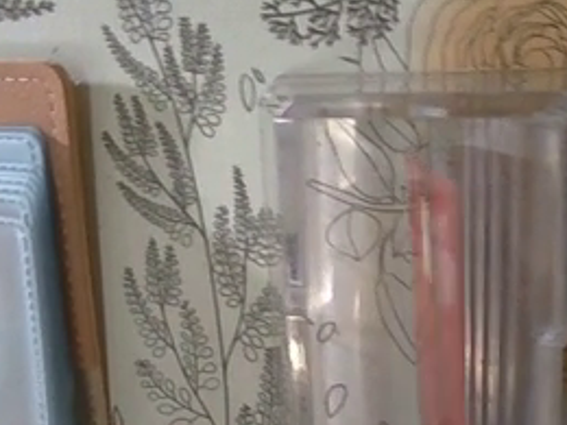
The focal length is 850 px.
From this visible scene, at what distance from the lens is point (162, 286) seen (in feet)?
0.54

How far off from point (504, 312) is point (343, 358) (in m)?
0.03

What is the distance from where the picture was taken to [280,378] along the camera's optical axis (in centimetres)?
16.0

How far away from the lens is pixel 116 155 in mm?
162

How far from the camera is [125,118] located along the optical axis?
0.16 meters

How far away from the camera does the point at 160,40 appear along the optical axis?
6.11 inches

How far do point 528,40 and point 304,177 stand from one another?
0.146ft

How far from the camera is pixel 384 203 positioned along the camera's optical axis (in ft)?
0.48

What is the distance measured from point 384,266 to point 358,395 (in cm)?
2.5

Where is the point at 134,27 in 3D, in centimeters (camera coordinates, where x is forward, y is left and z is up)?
(15.6, 2.6, 3.3)

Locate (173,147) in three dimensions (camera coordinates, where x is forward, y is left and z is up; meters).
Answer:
(0.158, 0.020, 0.012)

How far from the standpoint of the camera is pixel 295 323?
15.7 cm

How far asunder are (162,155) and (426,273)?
53mm

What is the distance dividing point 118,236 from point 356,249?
0.05 m

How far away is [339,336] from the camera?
0.504 feet

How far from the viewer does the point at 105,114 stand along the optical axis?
0.16m

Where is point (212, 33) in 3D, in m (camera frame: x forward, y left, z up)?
(0.152, 0.012, 0.031)
